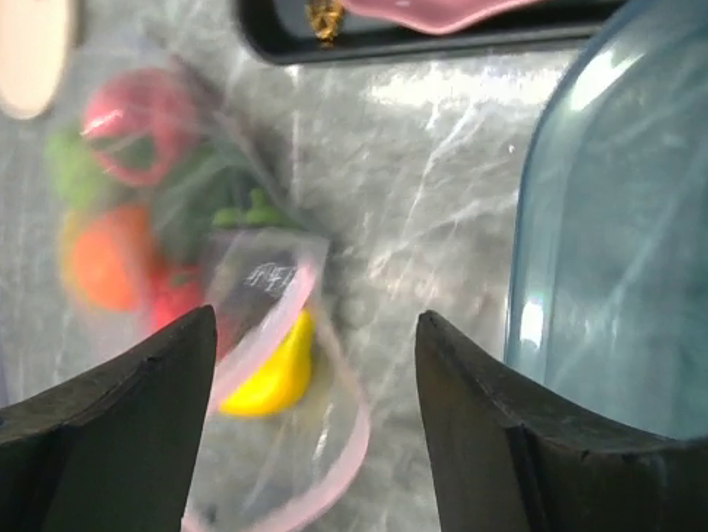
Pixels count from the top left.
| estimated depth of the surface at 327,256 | 34.7 cm. |
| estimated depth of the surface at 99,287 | 39.1 cm. |
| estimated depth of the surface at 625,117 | 23.5 cm. |
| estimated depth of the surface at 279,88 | 34.2 cm. |
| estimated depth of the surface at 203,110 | 37.0 cm. |
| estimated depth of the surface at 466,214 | 28.7 cm. |
